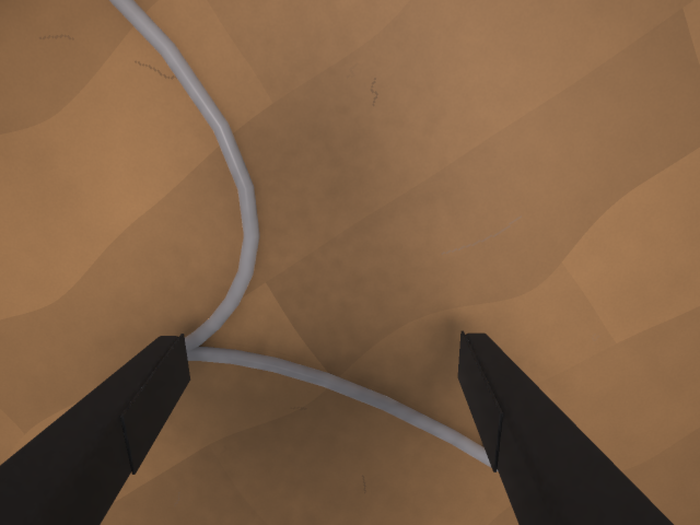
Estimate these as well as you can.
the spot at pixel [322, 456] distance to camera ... 17.6 cm
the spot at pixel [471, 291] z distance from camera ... 15.6 cm
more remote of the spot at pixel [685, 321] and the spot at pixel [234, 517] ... The spot at pixel [234, 517]
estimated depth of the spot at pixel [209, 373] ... 16.7 cm
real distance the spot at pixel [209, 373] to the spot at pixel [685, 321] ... 16.5 cm
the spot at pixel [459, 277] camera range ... 15.4 cm
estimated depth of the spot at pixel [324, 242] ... 15.2 cm
